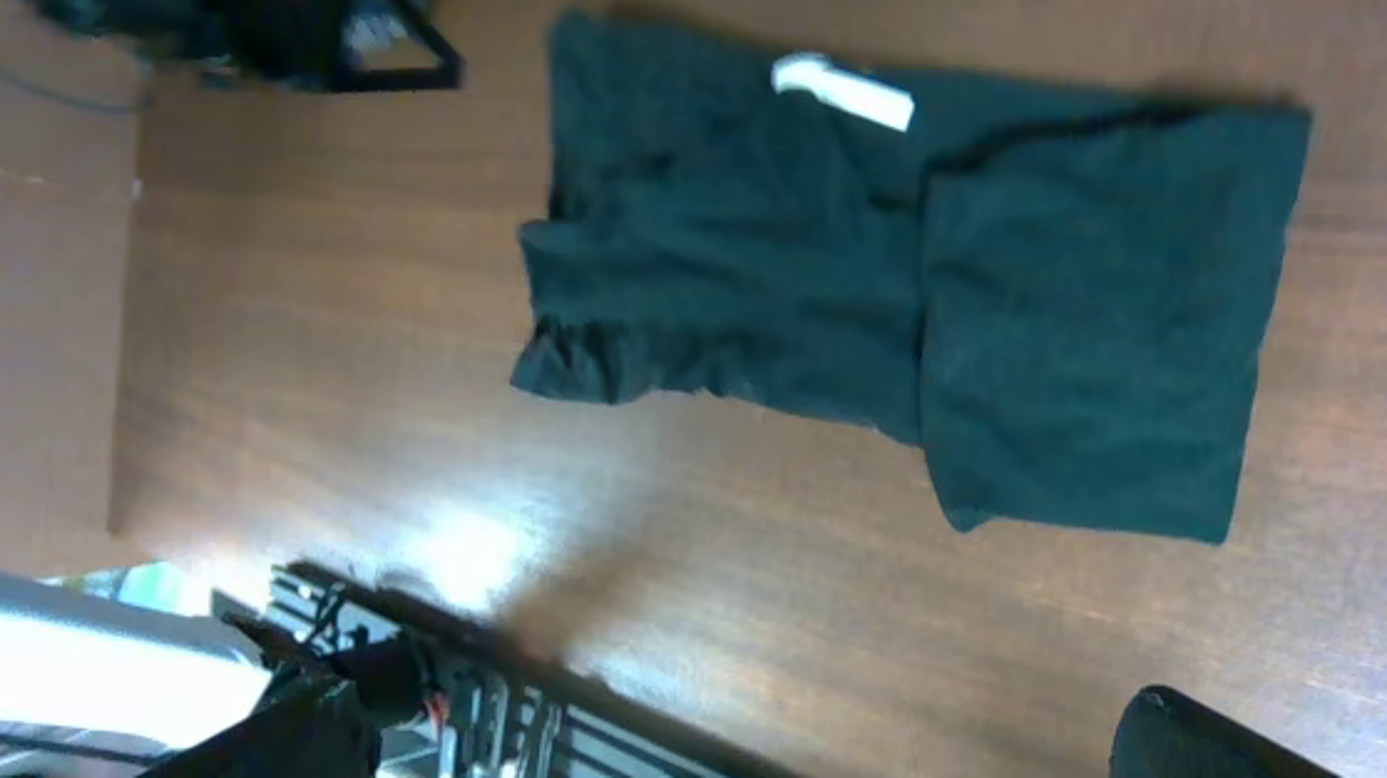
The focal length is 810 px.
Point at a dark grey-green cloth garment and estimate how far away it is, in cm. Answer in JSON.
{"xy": [978, 282], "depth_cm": 37.8}
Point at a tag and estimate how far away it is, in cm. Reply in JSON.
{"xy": [866, 98], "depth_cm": 42.1}
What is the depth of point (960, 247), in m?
0.39
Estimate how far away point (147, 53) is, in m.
0.33
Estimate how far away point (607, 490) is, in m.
0.53
